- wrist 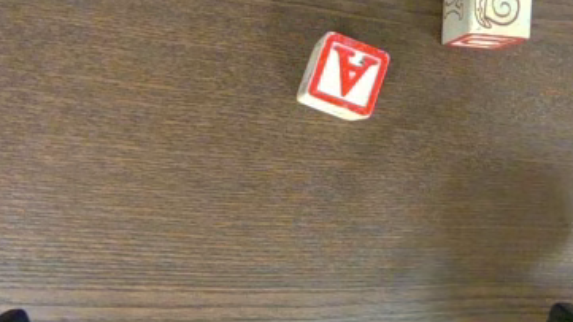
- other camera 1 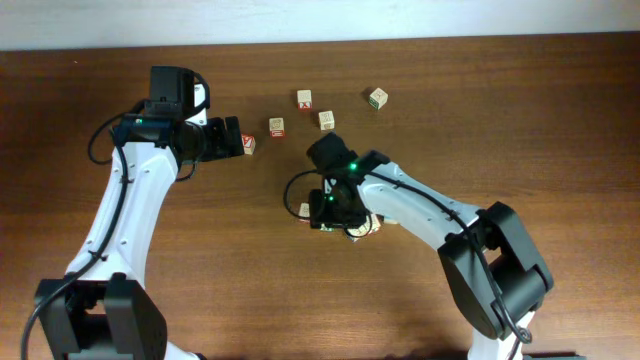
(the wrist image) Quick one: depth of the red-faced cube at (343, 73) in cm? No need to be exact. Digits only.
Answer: 22
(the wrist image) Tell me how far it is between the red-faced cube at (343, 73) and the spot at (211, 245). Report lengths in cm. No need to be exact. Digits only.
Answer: 10
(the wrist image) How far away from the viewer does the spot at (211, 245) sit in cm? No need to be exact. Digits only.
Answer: 25
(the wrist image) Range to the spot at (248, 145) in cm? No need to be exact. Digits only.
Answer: 25
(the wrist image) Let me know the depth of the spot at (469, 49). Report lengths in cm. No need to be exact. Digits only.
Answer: 26
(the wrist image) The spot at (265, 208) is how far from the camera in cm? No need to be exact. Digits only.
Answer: 25
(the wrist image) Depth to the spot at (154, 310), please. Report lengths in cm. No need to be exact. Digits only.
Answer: 25
